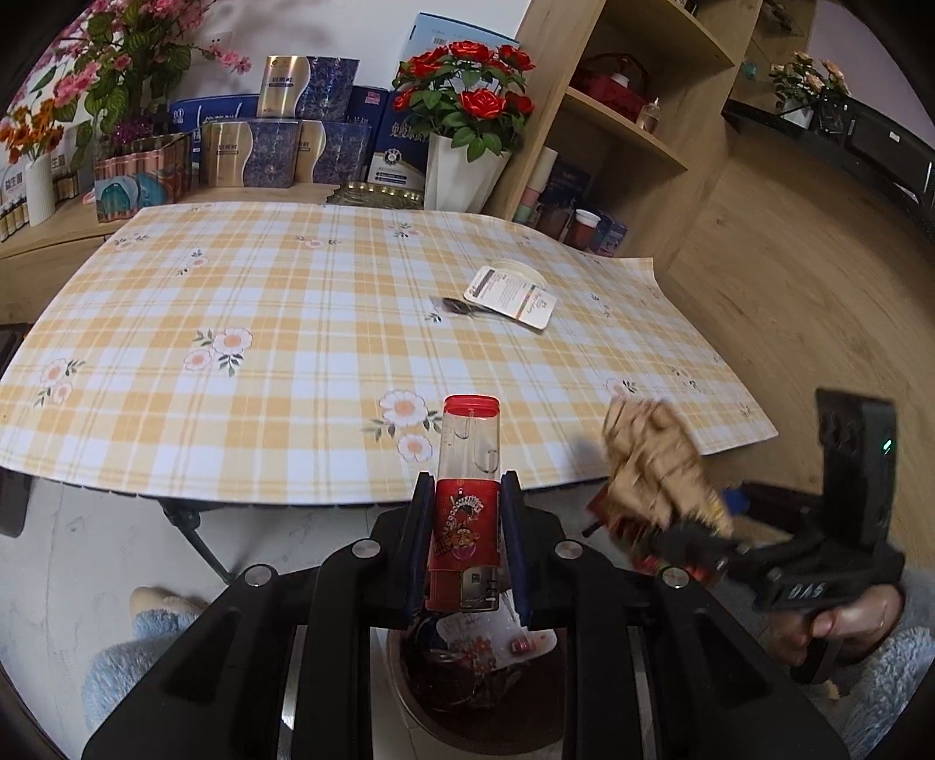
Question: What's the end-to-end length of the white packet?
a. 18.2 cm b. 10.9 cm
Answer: b. 10.9 cm

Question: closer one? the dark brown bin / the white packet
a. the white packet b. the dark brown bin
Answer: b. the dark brown bin

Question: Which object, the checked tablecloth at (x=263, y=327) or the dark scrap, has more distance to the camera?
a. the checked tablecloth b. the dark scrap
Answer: b. the dark scrap

